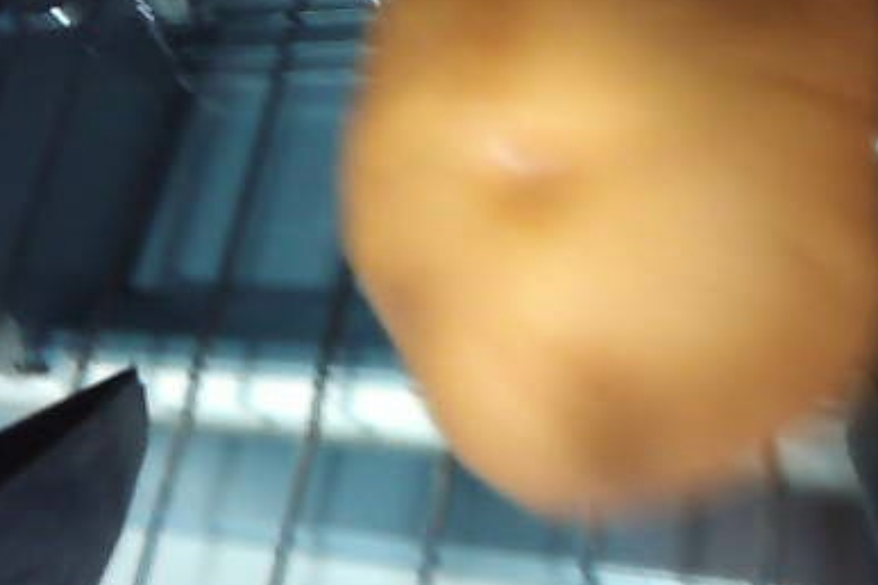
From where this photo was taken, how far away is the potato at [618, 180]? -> 94 mm
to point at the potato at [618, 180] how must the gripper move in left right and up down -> right: 9 mm and up: 40 mm
